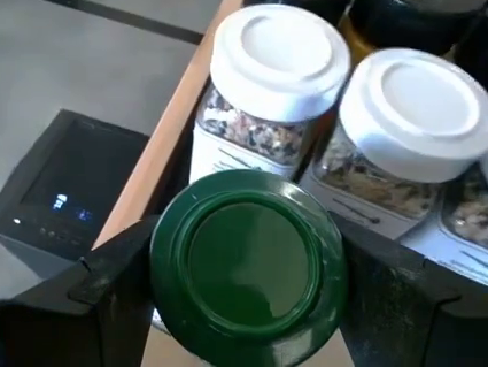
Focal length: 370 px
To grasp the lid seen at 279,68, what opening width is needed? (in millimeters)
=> 43 mm
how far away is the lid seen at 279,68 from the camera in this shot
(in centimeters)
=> 11.6 cm
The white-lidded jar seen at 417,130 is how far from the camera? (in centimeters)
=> 10.6 cm
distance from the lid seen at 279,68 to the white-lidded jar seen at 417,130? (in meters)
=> 0.044 m
